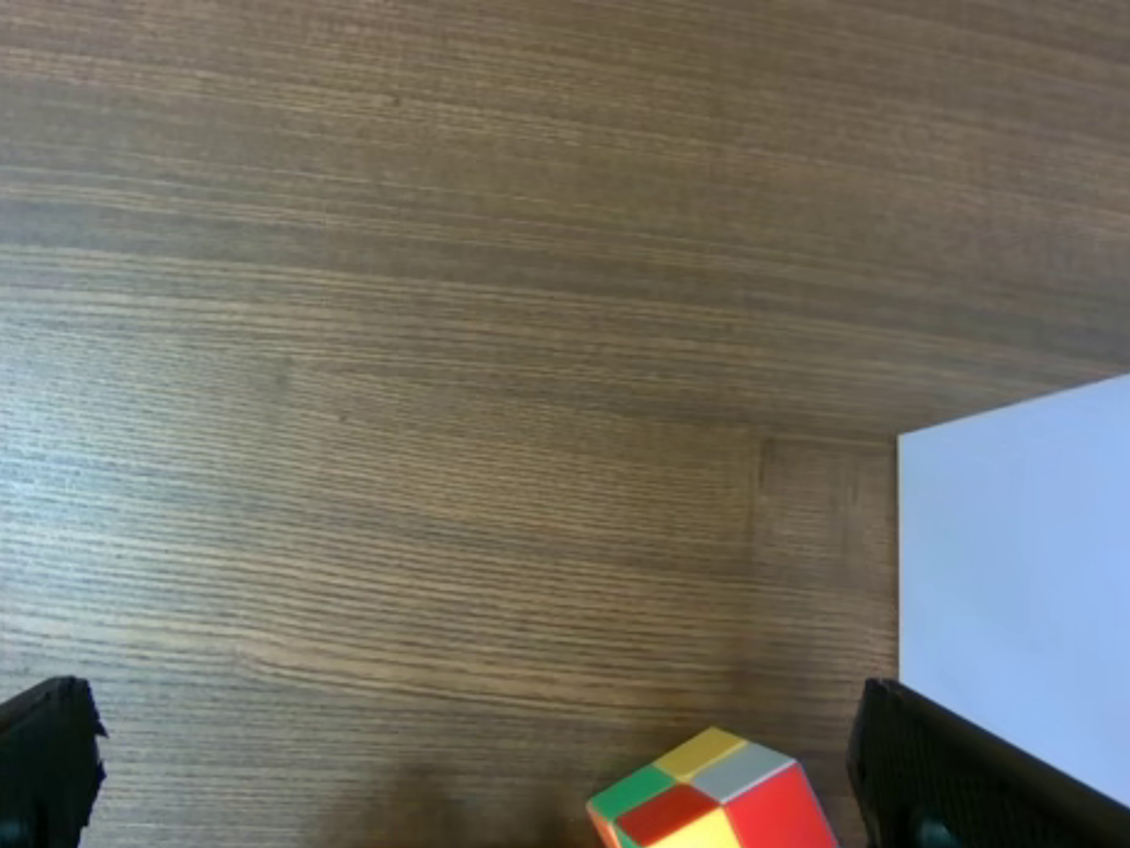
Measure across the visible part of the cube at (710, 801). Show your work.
Physical size: about 6.7 cm
Endpoints: (589, 801), (817, 801)
Apparent size = 817 - 589 = 228 px
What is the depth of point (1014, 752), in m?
0.072
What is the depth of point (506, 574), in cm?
25.6
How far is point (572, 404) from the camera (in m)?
0.270
